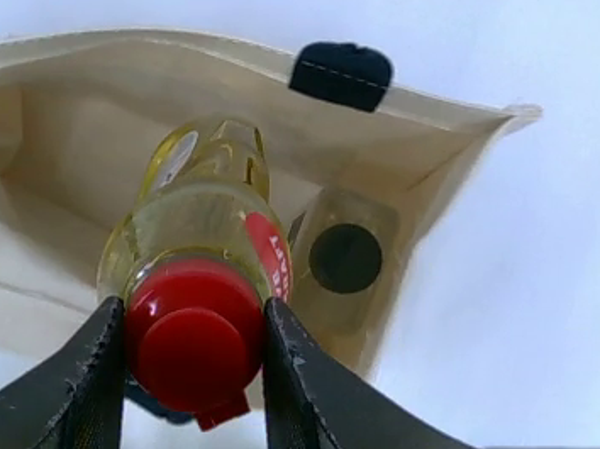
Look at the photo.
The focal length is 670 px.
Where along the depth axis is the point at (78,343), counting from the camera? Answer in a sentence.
It's about 10.9cm away.
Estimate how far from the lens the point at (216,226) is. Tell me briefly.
Roughly 15.9cm.
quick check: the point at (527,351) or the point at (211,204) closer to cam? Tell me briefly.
Should be the point at (211,204).
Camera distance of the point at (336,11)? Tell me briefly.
Maybe 54.0cm.
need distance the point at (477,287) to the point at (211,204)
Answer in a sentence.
It's about 39.8cm.
